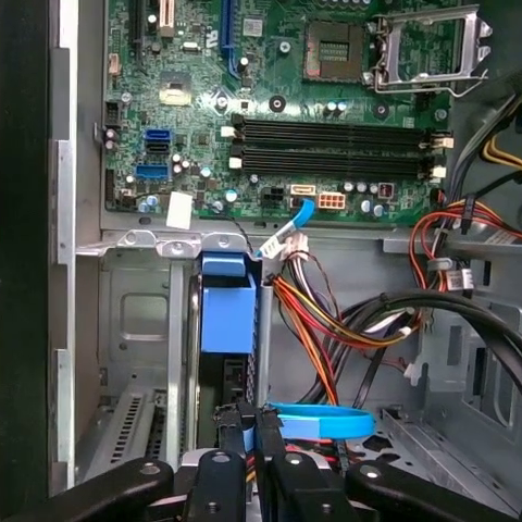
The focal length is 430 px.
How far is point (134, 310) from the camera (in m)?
0.33
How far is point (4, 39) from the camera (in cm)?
14.4
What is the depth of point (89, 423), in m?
0.28
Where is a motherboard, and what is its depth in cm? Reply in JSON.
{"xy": [245, 106], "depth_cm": 30.3}
